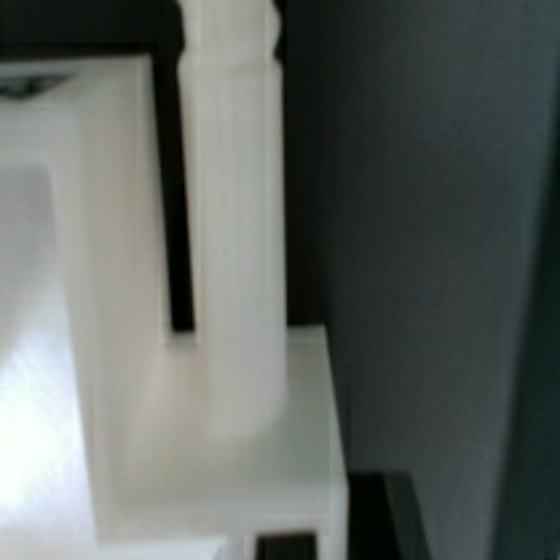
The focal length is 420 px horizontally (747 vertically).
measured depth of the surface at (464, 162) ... 8.7 cm.
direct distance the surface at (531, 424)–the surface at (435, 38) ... 5.9 cm.
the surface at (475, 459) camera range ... 10.3 cm.
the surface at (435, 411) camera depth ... 10.0 cm.
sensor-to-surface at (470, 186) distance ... 8.8 cm.
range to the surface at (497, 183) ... 8.8 cm.
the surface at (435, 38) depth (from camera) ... 8.1 cm.
